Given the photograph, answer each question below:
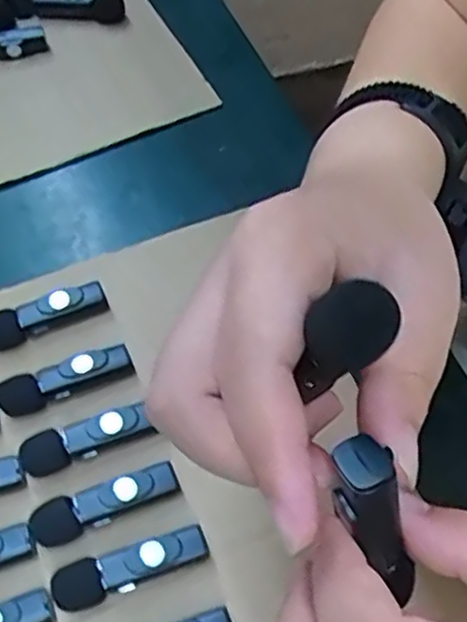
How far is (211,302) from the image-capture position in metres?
0.19

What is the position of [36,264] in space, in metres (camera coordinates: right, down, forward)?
(-0.110, -0.026, 0.404)

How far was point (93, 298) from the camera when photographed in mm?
372

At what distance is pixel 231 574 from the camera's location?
299 millimetres

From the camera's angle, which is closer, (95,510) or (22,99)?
(95,510)

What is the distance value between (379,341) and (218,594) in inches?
7.10

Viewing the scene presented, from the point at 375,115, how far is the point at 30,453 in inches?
8.31

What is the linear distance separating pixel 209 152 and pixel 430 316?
282 mm

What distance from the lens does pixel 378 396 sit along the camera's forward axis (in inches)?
6.86

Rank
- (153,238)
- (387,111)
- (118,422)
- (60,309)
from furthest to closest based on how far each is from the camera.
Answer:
(153,238) > (60,309) > (118,422) > (387,111)

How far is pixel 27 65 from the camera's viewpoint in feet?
1.65

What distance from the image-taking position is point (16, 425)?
0.34 meters

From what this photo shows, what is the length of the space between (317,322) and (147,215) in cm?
26.7

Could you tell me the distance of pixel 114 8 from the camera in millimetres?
523

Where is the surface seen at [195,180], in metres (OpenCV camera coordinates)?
(-0.023, -0.079, 0.436)

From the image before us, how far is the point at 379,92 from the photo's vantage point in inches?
11.38

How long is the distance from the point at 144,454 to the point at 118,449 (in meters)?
0.01

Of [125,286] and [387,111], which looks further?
[125,286]

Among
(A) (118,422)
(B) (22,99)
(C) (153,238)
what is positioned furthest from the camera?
(B) (22,99)

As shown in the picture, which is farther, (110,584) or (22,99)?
(22,99)

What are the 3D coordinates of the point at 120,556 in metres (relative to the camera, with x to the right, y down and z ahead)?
(-0.047, 0.103, 0.291)

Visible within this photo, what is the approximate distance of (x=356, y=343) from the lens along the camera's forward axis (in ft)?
0.55

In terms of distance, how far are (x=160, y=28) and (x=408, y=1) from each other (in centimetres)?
21.3
